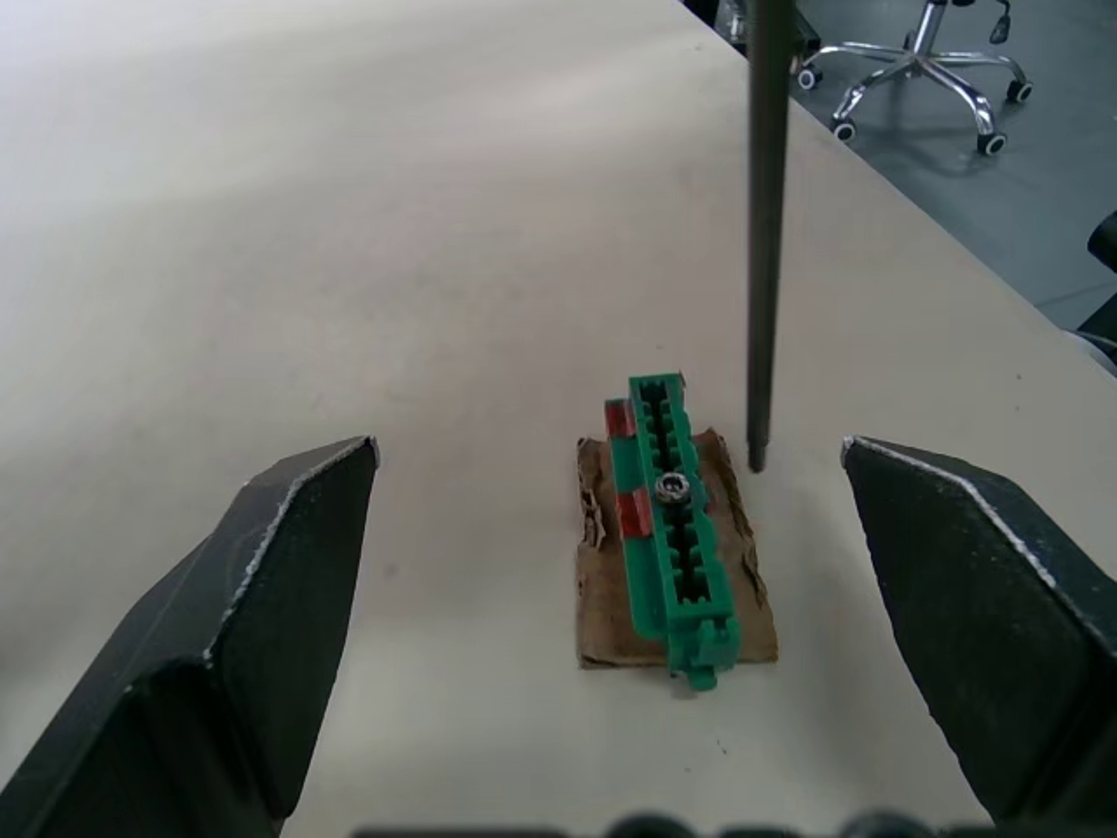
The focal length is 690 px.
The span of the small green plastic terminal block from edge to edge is 1.3 centimeters.
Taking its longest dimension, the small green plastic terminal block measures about 4.9 centimeters.
